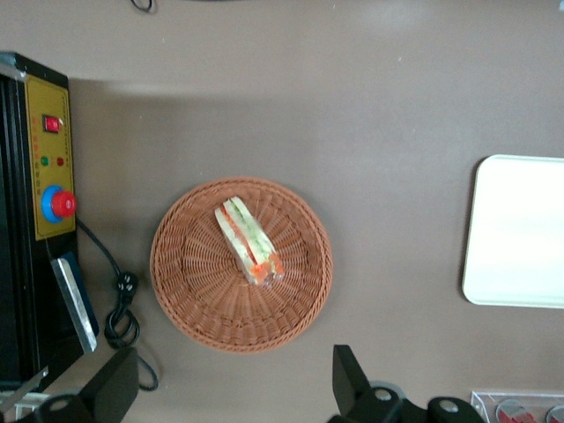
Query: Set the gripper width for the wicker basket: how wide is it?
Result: 30 centimeters
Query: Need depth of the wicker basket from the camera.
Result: 59 centimeters
